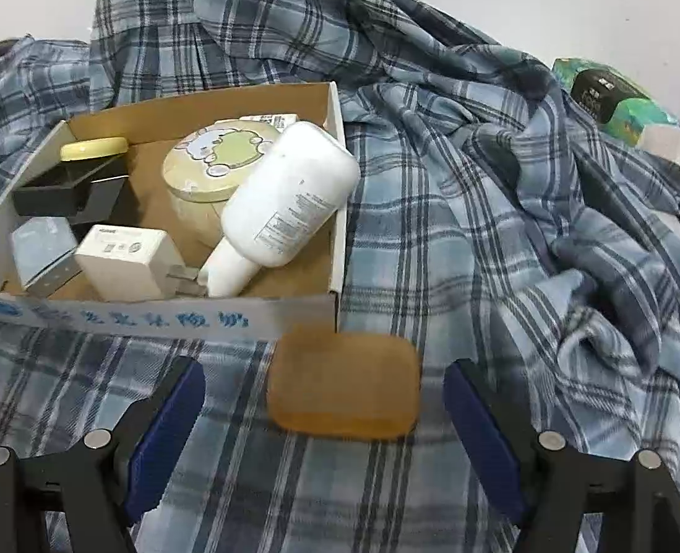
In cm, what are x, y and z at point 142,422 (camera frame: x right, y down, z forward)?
(-4.5, 3.4, 7.5)

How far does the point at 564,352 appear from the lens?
141mm

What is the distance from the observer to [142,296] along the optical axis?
158 mm

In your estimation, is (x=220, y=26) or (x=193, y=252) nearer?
(x=193, y=252)

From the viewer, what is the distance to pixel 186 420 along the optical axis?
0.092m

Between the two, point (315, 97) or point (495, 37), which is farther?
point (495, 37)

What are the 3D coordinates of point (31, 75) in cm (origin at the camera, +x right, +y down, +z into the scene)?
(-32.4, -21.0, 25.9)

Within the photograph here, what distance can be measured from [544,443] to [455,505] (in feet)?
0.235

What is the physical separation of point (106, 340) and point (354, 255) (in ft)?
0.465

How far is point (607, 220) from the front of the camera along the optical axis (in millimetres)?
184

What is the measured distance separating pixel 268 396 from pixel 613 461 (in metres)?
0.123

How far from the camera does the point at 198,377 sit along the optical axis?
10.3 cm

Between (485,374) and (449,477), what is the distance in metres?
0.046

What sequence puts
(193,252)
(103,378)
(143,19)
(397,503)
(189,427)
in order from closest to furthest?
(189,427), (397,503), (103,378), (193,252), (143,19)

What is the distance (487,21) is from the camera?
33.1 centimetres

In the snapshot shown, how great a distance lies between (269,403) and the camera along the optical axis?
143 mm

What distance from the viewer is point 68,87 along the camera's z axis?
0.915ft
